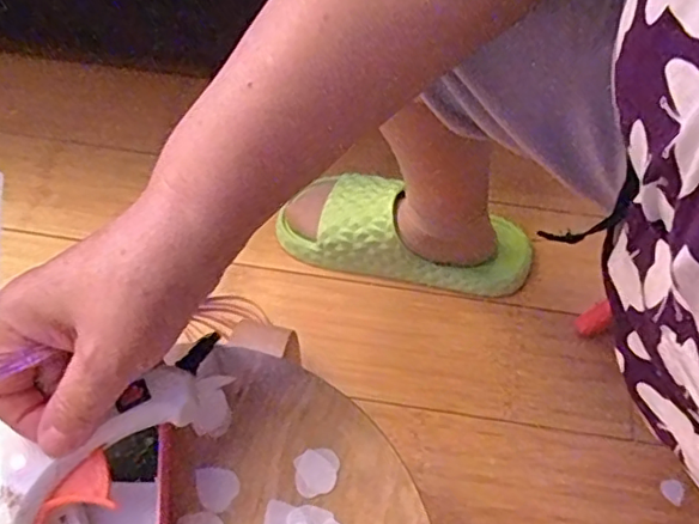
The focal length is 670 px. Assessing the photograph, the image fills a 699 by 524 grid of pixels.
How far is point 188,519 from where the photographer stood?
32.7 centimetres

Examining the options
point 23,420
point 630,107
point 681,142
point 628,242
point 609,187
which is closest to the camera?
point 681,142

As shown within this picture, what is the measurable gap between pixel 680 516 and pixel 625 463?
63 mm

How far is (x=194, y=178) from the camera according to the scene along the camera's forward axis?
0.269 metres

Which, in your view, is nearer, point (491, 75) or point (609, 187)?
point (491, 75)

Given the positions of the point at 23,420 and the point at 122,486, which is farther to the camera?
the point at 122,486

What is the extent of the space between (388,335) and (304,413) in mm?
353

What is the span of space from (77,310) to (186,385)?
0.215 feet

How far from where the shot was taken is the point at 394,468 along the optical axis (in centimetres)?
34.4

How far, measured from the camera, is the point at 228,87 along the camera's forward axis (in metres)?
0.275

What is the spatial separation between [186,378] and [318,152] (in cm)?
11.9

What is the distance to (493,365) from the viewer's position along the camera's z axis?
0.687 metres

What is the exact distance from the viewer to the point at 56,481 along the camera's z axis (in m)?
0.292

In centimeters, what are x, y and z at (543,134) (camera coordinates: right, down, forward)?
(11.2, -7.4, 38.6)

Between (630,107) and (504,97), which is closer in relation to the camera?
(630,107)

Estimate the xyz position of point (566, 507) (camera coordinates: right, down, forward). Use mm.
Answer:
(203, 230, 625)

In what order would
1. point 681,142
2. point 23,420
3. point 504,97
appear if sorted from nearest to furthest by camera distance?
1. point 681,142
2. point 23,420
3. point 504,97

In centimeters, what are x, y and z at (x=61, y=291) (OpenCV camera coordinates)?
(-11.4, 1.2, 26.5)

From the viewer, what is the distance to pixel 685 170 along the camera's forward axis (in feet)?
0.693

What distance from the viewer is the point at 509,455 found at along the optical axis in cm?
64.5

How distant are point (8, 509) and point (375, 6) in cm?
25.9

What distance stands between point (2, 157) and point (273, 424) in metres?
0.592

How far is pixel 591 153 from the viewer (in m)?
0.395
